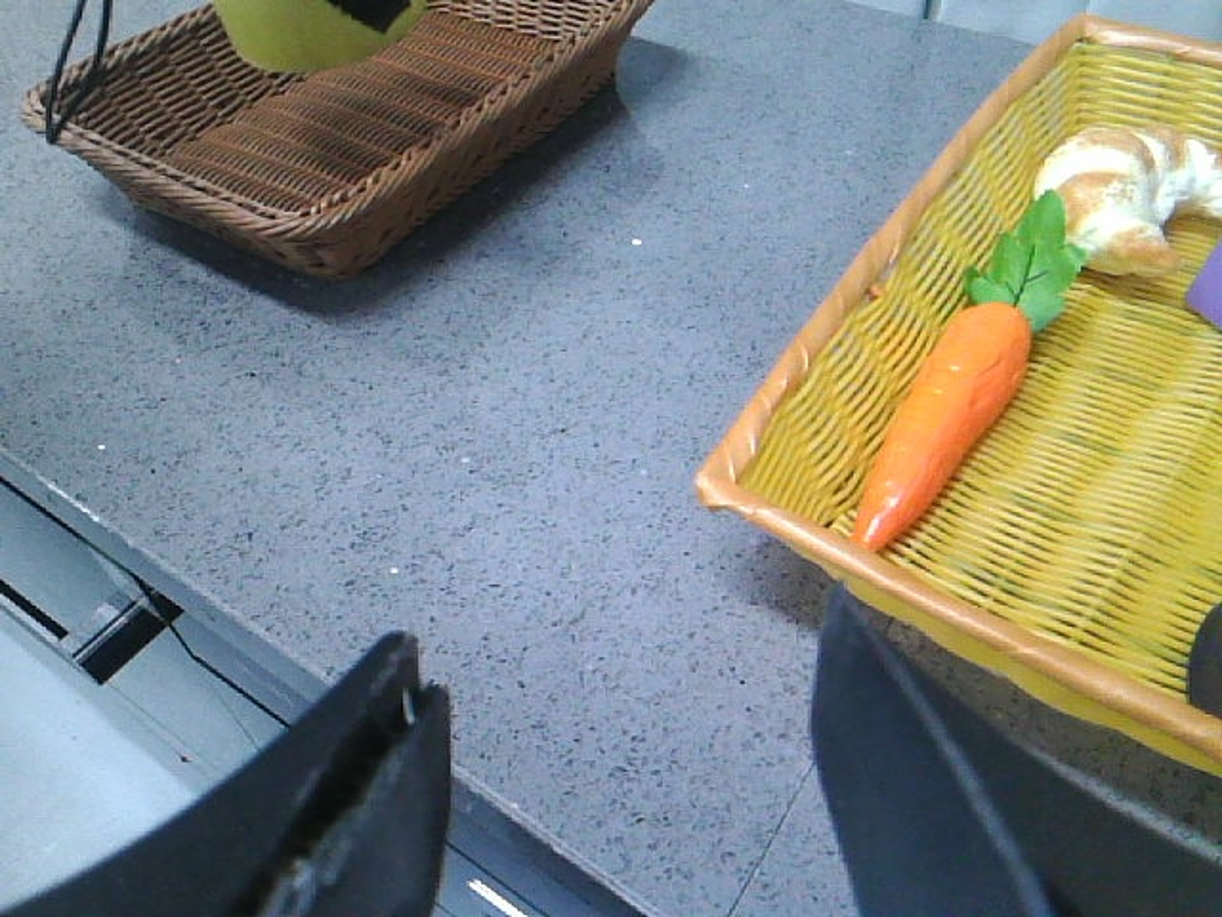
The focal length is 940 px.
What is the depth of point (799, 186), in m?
0.559
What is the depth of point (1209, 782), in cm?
31.2
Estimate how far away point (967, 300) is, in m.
0.445
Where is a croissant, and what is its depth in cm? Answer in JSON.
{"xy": [1121, 180], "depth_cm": 44.2}
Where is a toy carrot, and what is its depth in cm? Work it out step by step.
Position in the image: (969, 377)
Edge pixels: (930, 354), (1011, 397)
Apparent size = √((1011 − 930)² + (397 − 354)²) = 92 px
True size ≈ 3.7 cm
Depth = focal length × true size / apparent size = 940 × 3.7 / 92 = 37.8 cm
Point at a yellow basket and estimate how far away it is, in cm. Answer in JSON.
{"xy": [1062, 564], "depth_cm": 36.3}
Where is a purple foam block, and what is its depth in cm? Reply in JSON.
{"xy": [1203, 297], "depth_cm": 44.0}
